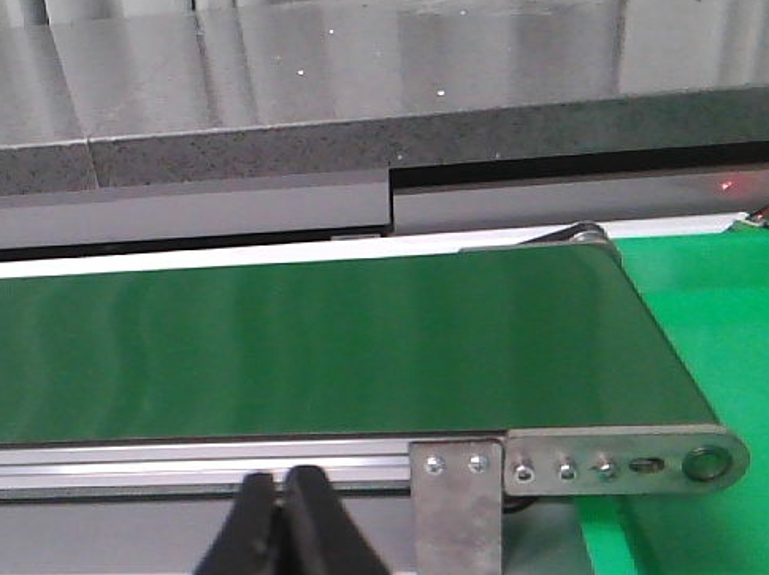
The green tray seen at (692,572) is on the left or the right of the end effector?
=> The side of the gripper that the green tray seen at (692,572) is on is the right.
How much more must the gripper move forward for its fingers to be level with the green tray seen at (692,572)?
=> To be level with the green tray seen at (692,572), the gripper must still advance 0.15 m.
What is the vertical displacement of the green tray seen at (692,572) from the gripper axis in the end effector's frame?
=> In end-effector coordinates, the vertical delta from the gripper's pointing axis to the green tray seen at (692,572) is 0.13 m down.
